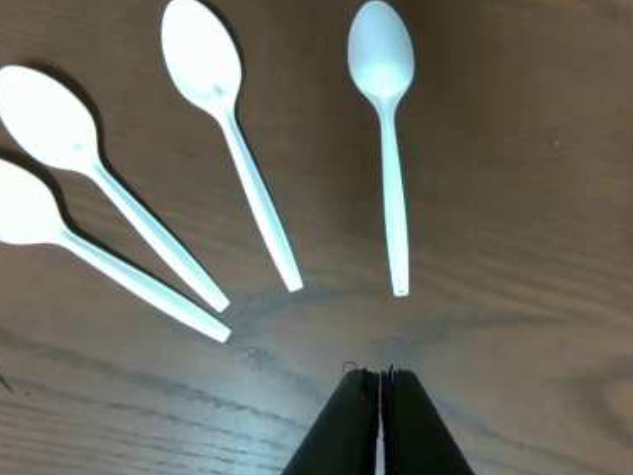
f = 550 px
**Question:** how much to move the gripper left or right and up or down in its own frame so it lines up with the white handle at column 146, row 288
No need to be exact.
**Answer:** Left 12 centimetres; down 10 centimetres

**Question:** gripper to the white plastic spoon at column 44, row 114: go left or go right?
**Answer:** Left

